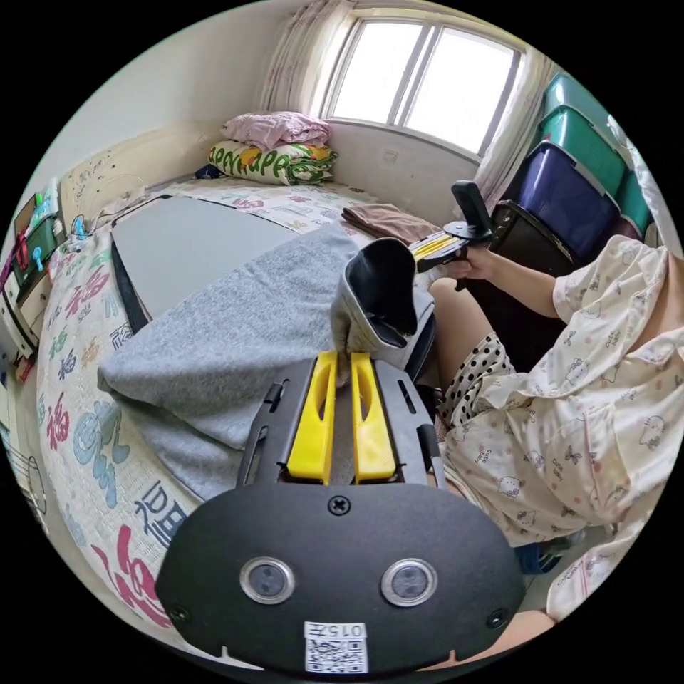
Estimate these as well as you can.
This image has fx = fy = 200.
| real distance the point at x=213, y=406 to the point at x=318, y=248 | 46.6 cm. |
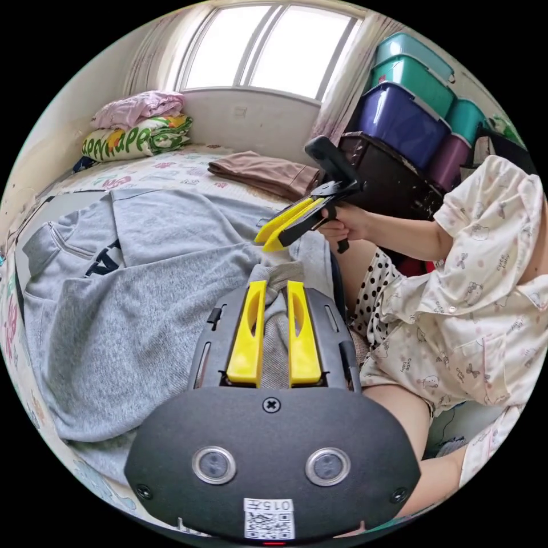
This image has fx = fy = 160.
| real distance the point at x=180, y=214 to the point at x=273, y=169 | 46.0 cm. |
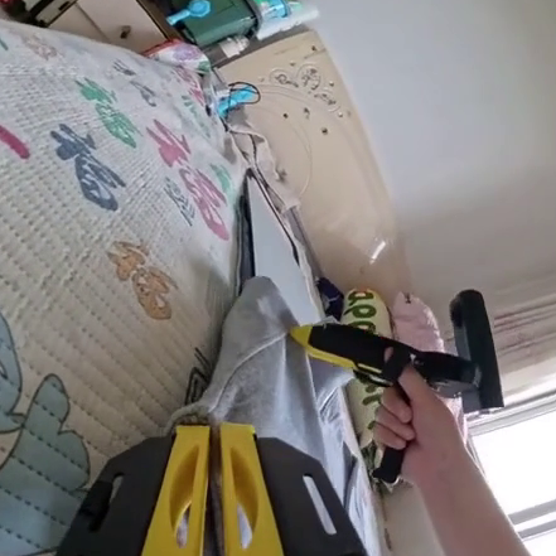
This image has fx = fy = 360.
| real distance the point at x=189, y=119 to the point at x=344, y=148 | 149.7 cm. |
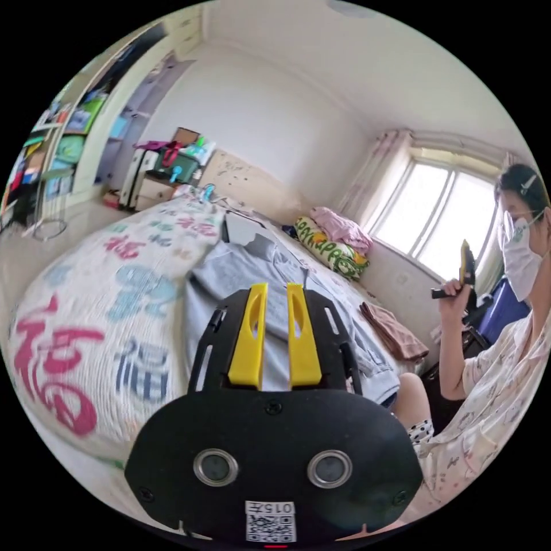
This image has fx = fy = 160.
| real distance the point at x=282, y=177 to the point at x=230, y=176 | 78.3 cm. |
